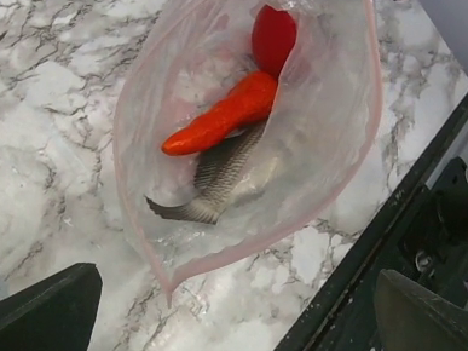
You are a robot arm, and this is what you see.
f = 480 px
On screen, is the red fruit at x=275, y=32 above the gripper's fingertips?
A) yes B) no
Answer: A)
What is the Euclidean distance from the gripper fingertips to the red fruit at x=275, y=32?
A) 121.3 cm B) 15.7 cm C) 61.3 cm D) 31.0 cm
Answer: D)
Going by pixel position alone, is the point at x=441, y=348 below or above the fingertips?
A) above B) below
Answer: B)
